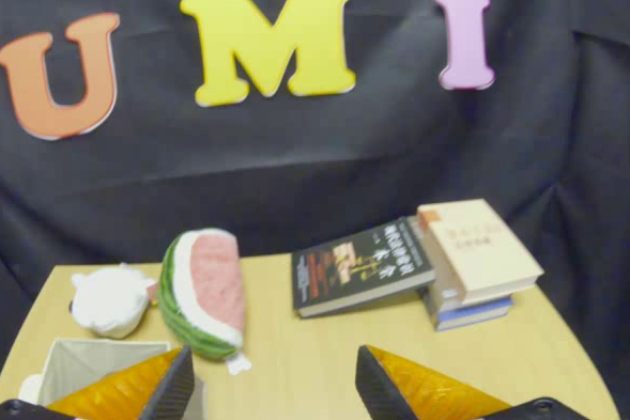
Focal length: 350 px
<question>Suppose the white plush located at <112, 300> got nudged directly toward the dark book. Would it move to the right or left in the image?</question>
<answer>right</answer>
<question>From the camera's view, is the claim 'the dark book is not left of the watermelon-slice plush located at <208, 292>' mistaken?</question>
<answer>no</answer>
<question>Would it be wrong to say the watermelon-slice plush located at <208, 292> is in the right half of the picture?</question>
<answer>yes</answer>
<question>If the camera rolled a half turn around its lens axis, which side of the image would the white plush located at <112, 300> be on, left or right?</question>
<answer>right</answer>
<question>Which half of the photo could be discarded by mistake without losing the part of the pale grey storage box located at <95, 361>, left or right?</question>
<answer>right</answer>
